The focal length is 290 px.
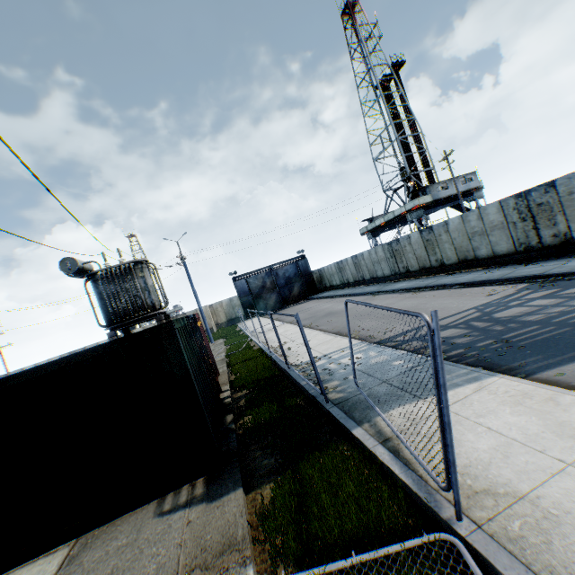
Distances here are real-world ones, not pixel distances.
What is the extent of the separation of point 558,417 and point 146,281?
49.8 ft

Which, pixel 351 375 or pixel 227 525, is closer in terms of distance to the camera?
pixel 227 525

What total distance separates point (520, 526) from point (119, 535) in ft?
18.1

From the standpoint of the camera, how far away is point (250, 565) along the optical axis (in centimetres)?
333

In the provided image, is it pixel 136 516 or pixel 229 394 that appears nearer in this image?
pixel 136 516

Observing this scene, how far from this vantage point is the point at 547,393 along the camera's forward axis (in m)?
4.49

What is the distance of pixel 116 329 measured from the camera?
523 inches

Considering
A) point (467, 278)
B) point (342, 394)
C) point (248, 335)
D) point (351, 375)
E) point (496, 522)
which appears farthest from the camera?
point (248, 335)

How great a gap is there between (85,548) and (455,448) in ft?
19.4

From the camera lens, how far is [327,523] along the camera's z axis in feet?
11.5

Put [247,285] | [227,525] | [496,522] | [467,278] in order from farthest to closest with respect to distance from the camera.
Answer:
[247,285] > [467,278] > [227,525] > [496,522]

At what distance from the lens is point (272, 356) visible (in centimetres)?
1319

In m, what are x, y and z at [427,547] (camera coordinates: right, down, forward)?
(1.48, 2.75, 3.04)

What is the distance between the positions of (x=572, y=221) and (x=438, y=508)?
1487cm

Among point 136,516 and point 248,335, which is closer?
point 136,516

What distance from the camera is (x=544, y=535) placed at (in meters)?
2.63

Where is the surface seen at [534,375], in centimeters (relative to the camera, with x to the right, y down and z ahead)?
(464, 165, 541)

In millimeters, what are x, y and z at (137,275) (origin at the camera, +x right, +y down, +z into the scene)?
(-7423, -602, 14266)

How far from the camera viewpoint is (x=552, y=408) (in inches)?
163

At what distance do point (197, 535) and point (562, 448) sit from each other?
4872mm

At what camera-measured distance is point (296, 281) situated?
41438 millimetres

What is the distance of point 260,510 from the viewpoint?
4.36 m

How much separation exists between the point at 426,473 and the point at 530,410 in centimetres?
194
